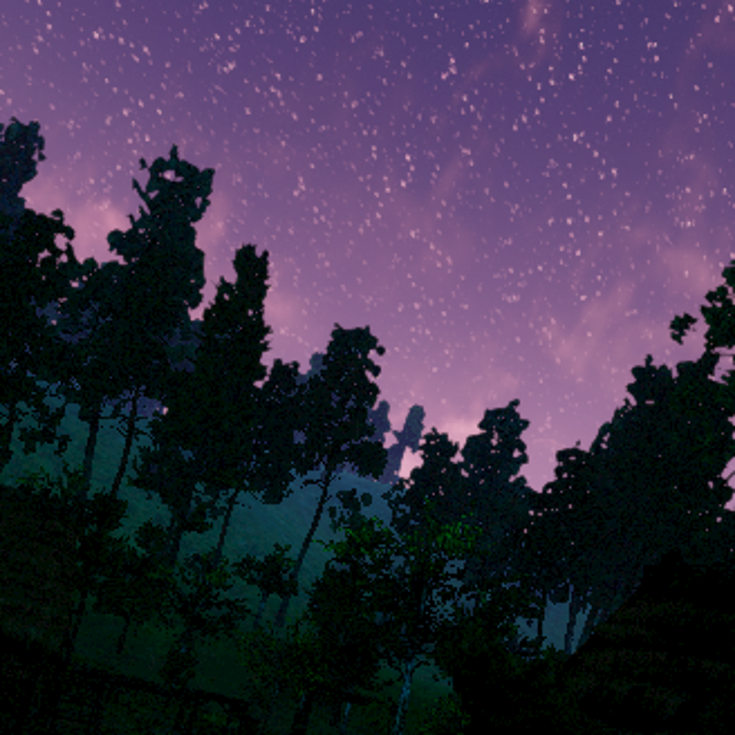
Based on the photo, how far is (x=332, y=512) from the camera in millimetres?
70075

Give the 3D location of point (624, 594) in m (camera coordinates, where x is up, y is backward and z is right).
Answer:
(-21.35, -68.34, 23.53)

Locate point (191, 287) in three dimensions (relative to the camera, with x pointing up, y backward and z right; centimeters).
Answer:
(700, -6507, -1599)

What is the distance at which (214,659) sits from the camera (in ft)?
156

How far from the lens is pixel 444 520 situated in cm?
7114

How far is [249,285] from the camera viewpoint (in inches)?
2615

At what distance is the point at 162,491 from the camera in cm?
5872

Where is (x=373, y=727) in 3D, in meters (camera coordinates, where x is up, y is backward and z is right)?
(-15.11, -28.53, 0.32)

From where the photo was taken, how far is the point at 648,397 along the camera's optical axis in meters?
74.7

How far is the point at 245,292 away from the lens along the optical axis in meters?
66.8

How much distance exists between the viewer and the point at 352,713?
48.0m

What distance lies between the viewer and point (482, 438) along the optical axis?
3125 inches
